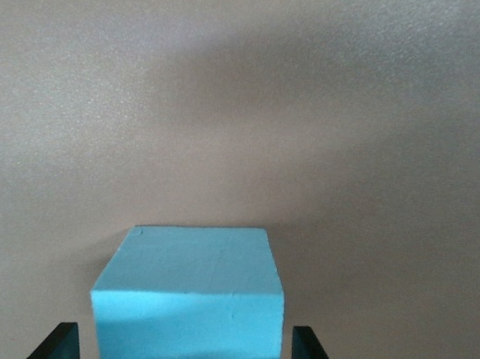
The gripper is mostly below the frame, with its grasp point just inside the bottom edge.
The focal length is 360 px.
What's the offset between my fingertips and the light blue end block at (188, 297), per axis of my own frame? Answer in a sentence. Head 0 centimeters right, 4 centimeters up and 5 centimeters back.
